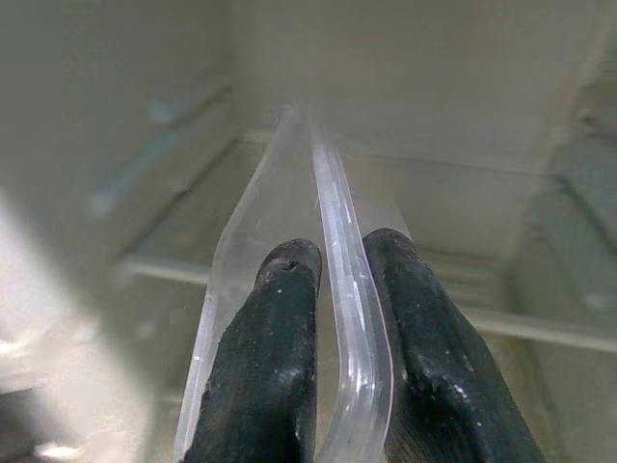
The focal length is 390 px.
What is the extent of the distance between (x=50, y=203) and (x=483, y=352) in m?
0.211

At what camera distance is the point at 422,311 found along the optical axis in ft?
0.213

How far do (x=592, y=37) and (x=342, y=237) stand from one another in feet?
1.293

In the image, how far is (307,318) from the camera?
64 mm

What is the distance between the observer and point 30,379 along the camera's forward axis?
20.8 centimetres

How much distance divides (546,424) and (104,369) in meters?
0.374

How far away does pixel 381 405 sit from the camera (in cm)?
6.5

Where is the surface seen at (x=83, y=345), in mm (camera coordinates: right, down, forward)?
(-137, 73, 237)

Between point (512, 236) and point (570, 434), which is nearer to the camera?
point (570, 434)

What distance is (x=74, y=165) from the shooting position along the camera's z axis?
0.211 metres

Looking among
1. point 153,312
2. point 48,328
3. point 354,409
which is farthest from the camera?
point 153,312

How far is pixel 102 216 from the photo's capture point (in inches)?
9.35

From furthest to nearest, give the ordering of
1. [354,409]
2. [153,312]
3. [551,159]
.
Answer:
[551,159] > [153,312] > [354,409]

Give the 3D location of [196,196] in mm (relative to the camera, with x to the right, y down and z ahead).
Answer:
(-99, -26, 345)

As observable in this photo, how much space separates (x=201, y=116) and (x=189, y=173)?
0.167 feet

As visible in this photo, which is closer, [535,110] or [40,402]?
[40,402]

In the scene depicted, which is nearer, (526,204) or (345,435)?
(345,435)

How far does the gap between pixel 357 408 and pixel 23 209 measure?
18.8cm

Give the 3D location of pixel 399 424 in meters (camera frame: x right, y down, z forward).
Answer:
(0.015, 0.032, 0.063)

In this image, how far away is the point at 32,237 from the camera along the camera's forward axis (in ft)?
0.623

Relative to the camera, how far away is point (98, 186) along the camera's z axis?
0.231 meters

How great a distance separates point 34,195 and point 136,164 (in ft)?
0.268

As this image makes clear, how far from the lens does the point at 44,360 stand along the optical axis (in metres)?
0.211
